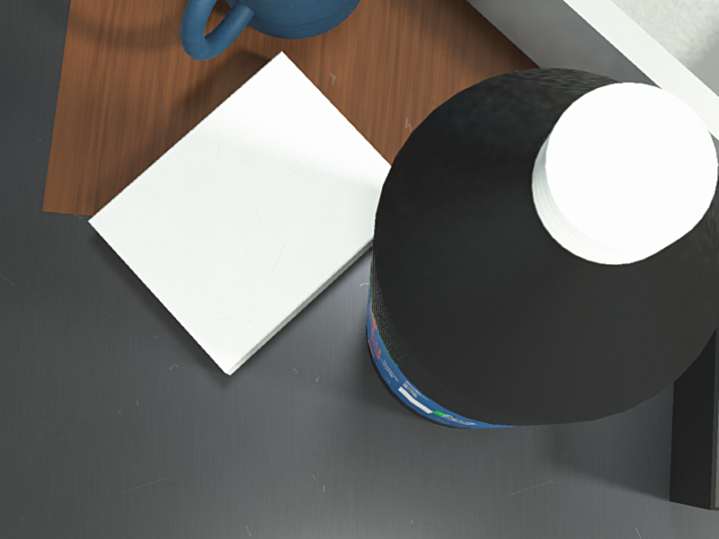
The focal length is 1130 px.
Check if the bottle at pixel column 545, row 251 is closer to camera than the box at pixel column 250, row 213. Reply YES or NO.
YES

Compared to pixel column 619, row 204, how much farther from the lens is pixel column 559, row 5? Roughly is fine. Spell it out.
twenty-six centimetres

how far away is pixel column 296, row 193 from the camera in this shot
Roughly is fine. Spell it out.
forty-nine centimetres

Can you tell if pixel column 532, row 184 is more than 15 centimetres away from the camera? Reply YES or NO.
YES

